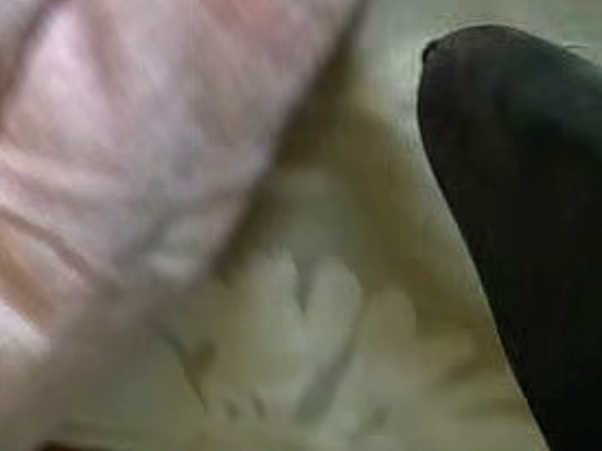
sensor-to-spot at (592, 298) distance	3.1 inches
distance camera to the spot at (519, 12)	6.1 inches
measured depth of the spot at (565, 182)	3.1 inches
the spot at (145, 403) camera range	7.4 inches
